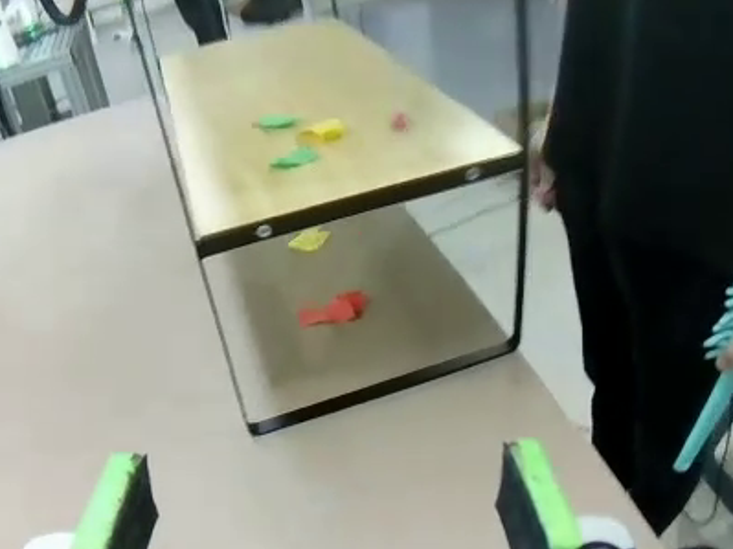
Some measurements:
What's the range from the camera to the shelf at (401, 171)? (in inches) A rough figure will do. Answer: 15 in.
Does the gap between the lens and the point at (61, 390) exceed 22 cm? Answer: Yes.
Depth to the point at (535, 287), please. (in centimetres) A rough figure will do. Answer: 187 cm.
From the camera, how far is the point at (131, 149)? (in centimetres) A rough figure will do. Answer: 88 cm.
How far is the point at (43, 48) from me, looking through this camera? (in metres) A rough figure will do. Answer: 2.18 m.
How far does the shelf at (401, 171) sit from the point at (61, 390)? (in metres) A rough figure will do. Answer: 0.33 m.
